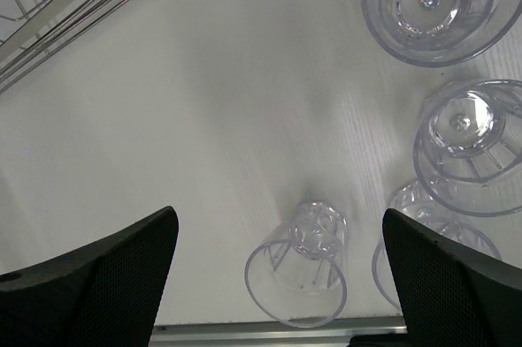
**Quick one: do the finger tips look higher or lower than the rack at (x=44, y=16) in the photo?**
Lower.

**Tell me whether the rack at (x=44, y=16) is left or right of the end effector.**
Left.

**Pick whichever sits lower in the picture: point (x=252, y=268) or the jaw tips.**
Point (x=252, y=268).

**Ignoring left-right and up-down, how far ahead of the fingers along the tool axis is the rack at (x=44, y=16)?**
0.162m.

